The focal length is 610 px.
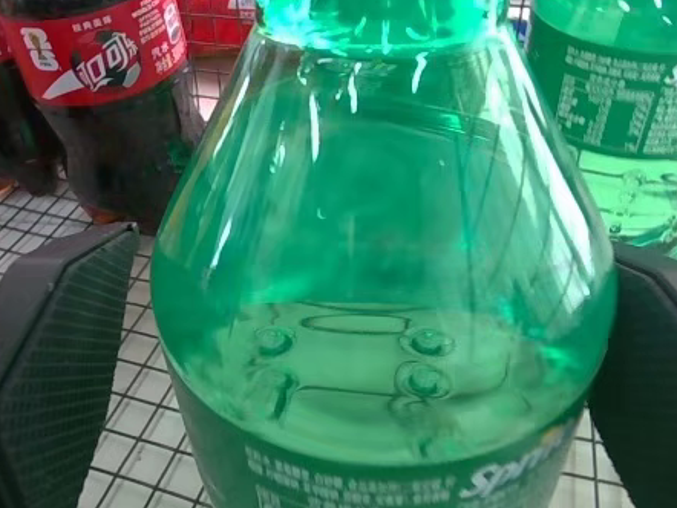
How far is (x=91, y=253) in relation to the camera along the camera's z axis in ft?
0.263

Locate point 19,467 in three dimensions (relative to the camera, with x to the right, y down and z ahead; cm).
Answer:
(-3.2, 2.2, 5.9)

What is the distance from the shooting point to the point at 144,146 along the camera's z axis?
23.3 cm

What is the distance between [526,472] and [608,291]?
0.93 inches

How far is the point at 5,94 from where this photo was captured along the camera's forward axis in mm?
243

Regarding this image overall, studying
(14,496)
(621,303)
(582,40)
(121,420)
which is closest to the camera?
(14,496)

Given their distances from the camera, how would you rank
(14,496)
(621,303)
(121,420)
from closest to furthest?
1. (14,496)
2. (621,303)
3. (121,420)

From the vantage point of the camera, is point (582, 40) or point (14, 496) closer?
point (14, 496)

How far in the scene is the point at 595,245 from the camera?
0.074 meters

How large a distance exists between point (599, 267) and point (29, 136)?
0.850 feet

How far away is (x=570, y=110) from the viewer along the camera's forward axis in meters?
0.167

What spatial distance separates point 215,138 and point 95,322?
3.0 cm

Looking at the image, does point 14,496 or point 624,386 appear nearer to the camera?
point 14,496

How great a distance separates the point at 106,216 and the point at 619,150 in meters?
0.193

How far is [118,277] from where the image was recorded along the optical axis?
9.0cm

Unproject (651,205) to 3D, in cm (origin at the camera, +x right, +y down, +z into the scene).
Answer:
(8.8, -1.4, 17.8)

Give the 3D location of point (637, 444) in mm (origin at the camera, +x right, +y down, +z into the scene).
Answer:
(37, 24, 80)

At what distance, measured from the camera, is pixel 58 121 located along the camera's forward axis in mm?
218

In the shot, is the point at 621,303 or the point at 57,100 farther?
the point at 57,100

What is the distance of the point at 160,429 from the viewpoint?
19.9 centimetres

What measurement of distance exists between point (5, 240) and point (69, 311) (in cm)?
25.0

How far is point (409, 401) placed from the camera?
6.6cm
